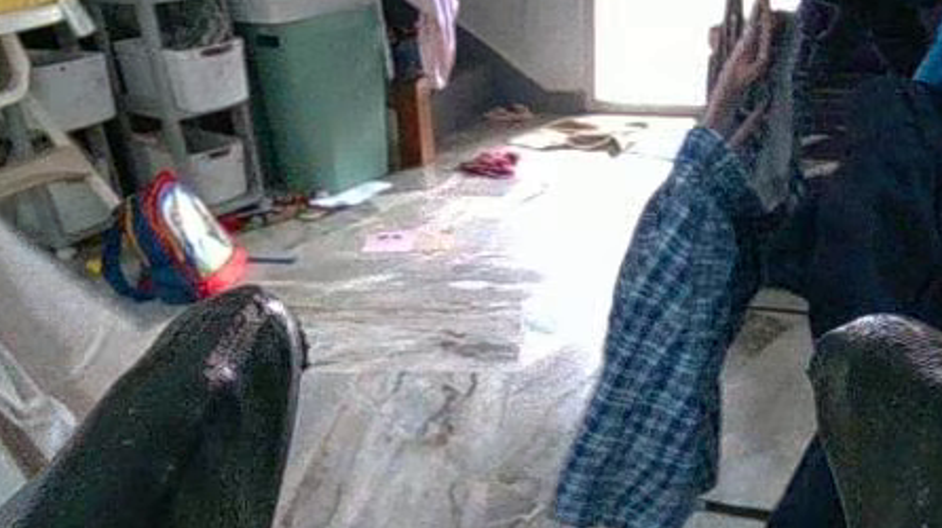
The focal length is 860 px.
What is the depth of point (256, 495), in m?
0.085
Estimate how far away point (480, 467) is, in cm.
137.3
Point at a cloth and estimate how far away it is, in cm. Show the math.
Pixel: (643, 459)
Opposite edges: (610, 319), (726, 353)
Size in the image = sqrt((726 - 610)**2 + (353 - 319)**2) = 121 px
True size ~ 9.8 cm
Distance from the camera = focal length * true size / size in the image = 860 * 9.8 / 121 = 69.7 cm
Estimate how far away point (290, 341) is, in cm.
9.8
